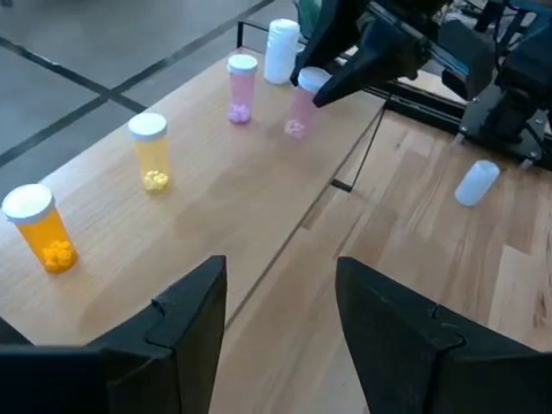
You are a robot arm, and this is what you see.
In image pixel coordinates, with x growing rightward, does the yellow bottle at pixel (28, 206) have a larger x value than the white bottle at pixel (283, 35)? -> no
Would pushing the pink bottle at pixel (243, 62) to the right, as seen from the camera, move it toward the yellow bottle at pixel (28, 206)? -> no
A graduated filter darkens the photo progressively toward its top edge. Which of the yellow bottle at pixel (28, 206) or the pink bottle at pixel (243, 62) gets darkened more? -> the pink bottle
